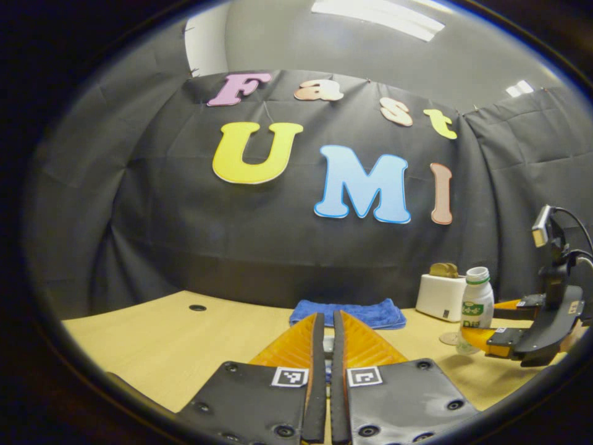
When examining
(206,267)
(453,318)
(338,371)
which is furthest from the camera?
(206,267)

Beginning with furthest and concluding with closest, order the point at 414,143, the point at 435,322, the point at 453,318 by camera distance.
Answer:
the point at 414,143 > the point at 435,322 > the point at 453,318

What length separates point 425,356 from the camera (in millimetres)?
254

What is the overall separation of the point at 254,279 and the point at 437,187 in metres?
0.867

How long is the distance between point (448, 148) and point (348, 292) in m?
0.968

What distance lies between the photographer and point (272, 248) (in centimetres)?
65.1

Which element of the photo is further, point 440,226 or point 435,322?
point 440,226

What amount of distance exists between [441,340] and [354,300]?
0.363 metres

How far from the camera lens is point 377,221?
26.00 inches

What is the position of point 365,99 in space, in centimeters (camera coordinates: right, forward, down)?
(32.6, 79.0, -73.1)

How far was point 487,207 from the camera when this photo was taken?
646mm

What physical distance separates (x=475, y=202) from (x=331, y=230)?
766 mm

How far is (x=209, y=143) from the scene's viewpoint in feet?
2.307

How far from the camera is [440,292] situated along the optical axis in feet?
1.579

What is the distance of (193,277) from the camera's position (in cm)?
66.8

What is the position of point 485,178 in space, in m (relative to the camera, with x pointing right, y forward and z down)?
(0.995, 0.665, -0.287)

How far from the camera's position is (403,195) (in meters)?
0.679

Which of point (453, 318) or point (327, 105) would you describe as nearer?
point (453, 318)

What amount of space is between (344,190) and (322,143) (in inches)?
9.59

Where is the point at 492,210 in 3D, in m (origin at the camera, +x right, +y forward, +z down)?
(1.010, 0.640, -0.086)

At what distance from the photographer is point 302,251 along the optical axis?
0.648 metres

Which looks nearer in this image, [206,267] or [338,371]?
[338,371]

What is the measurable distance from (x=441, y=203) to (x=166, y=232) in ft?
3.731
